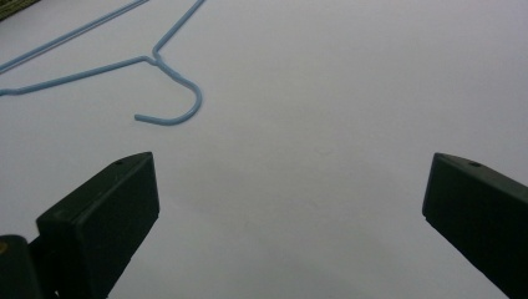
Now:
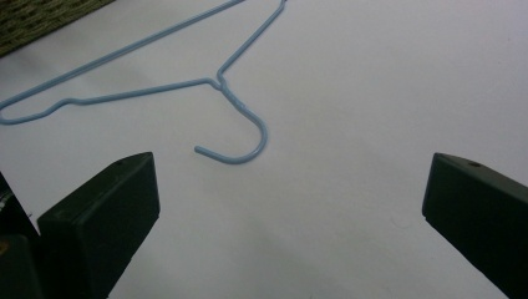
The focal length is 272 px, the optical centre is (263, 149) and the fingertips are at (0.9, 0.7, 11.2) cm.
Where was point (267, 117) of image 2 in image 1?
[201, 82]
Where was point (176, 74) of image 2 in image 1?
[113, 56]
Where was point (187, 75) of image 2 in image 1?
[124, 56]
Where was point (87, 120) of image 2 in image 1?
[26, 107]
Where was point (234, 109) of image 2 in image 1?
[170, 79]
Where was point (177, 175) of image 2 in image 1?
[119, 141]
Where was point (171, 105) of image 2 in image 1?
[110, 83]
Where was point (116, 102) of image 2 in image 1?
[55, 88]
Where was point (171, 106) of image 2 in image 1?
[110, 84]
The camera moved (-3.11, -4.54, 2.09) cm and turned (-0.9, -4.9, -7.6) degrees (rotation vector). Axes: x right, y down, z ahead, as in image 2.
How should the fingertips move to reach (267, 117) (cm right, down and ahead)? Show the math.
Match in image 1: (201, 82)
Lens distortion: small
Without the rotation = (201, 82) rotated by (0.9, 4.9, 7.6) degrees = (234, 72)
Shift in y = 72 - 117 = -45 px
Pixels from centre = 72 - 149 = -77 px
Depth = (focal length × move down - pixels from centre × move ahead) / shift = (272 × (-4.54) - (-77) × 2.09) / (-45) = (-1234.88 - (-160.93)) / (-45) = -1073.95 / (-45) = 23.9 cm
Right of the camera = (x - centre x) × depth / focal length = (267 - 263) × 23.9 / 272 = 0.4 cm
Down from the camera = (y - centre y) × depth / focal length = (117 - 149) × 23.9 / 272 = -2.8 cm
From the fingertips = (right, down, depth) - fingertips = (0.4, -2.8, 23.9) - (0.9, 0.7, 11.2) = (-0.5, -3.5, 12.7) cm
Between the fingers? no
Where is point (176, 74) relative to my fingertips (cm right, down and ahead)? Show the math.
Match in image 1: (113, 56)
Lens distortion: small
Without the rotation = (113, 56) rotated by (0.9, 4.9, 7.6) degrees = (154, 38)
Shift in y = 38 - 74 = -36 px
Pixels from centre = 38 - 149 = -111 px
Depth = (focal length × move down - pixels from centre × move ahead) / shift = (272 × (-4.54) - (-111) × 2.09) / (-36) = (-1234.88 - (-231.99)) / (-36) = -1002.89 / (-36) = 27.9 cm
Right of the camera = (x - centre x) × depth / focal length = (176 - 263) × 27.9 / 272 = -8.9 cm
Down from the camera = (y - centre y) × depth / focal length = (74 - 149) × 27.9 / 272 = -7.7 cm
From the fingertips = (right, down, depth) - fingertips = (-8.9, -7.7, 27.9) - (0.9, 0.7, 11.2) = (-9.8, -8.4, 16.7) cm
Between the fingers? no
